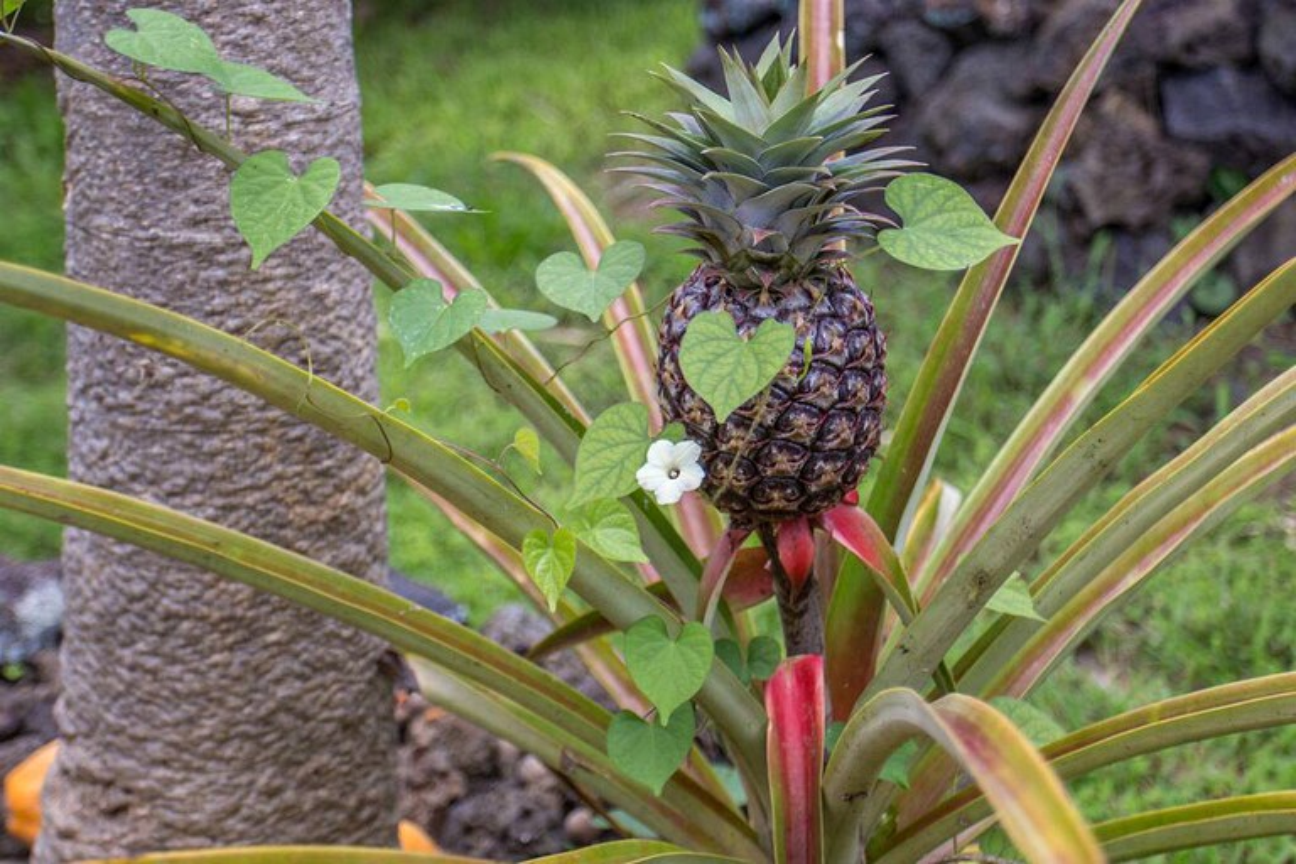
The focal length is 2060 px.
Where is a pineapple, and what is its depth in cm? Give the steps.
Location: (775, 272)
Endpoints: (772, 43), (792, 518)
Span in the image = sqrt((792 - 772)**2 + (518 - 43)**2) = 475 px
Physical span ~ 24.2 cm
Distance = focal length * physical span / span in the image = 2060 * 24.2 / 475 = 105.0 cm
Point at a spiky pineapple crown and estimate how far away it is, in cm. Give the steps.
Location: (768, 166)
Endpoints: (616, 169), (907, 166)
Span in the image = sqrt((907 - 616)**2 + (169 - 166)**2) = 291 px
Physical span ~ 14.7 cm
Distance = focal length * physical span / span in the image = 2060 * 14.7 / 291 = 104.1 cm
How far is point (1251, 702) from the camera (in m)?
1.01
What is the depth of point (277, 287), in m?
1.29
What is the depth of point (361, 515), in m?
1.37
